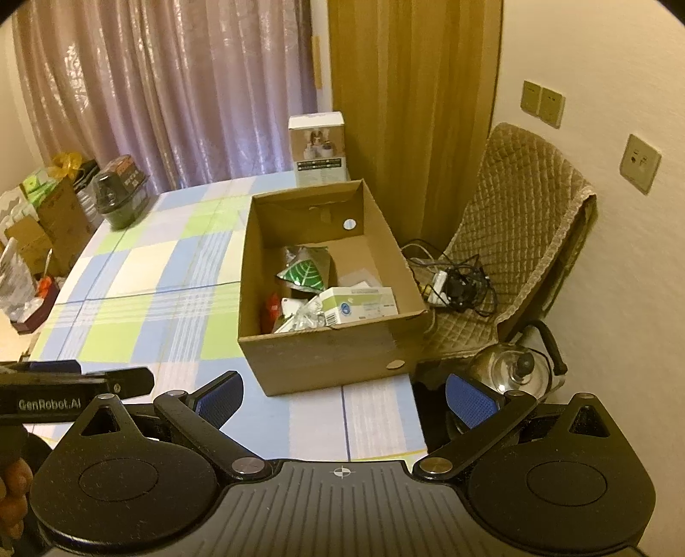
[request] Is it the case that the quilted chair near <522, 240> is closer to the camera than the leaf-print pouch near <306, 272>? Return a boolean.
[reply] false
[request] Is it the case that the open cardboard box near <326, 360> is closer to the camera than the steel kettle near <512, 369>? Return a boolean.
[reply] true
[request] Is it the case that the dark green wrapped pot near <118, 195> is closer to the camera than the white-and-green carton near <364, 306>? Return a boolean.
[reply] false
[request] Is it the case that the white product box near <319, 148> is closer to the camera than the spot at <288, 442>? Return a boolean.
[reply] false
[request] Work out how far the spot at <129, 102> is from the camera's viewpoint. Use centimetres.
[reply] 117.6 cm
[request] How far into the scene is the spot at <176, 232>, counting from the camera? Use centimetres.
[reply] 71.9 cm
